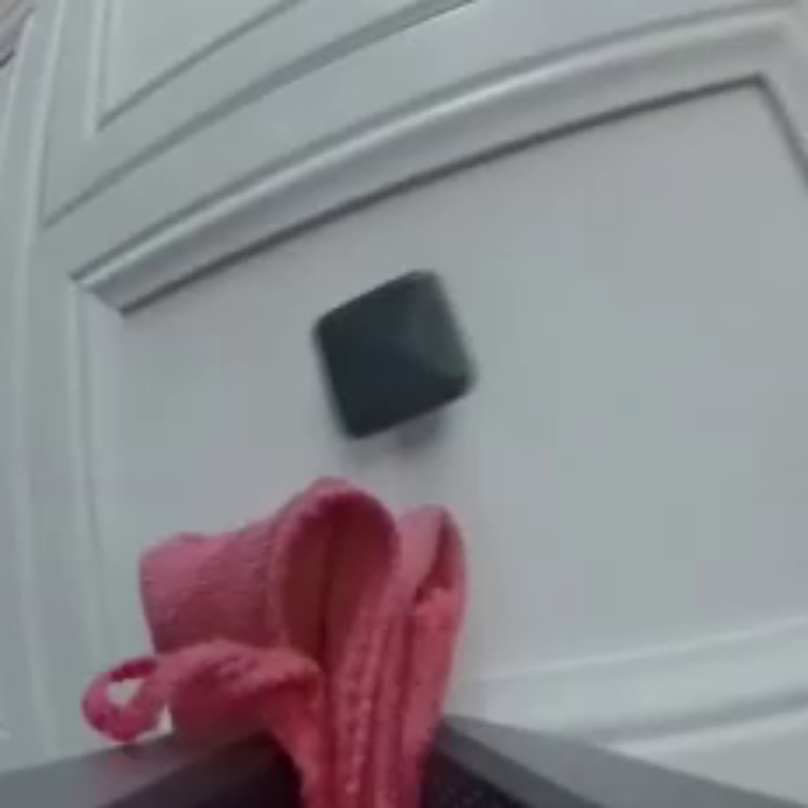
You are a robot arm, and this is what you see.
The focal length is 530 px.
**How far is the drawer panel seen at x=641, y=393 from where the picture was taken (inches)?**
4.0 inches

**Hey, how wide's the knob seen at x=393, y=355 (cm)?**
3.0 centimetres

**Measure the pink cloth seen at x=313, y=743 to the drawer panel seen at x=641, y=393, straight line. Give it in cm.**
9.4 centimetres

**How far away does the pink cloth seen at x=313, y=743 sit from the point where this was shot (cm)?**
8.7 centimetres

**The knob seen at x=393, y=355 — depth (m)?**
0.106 metres

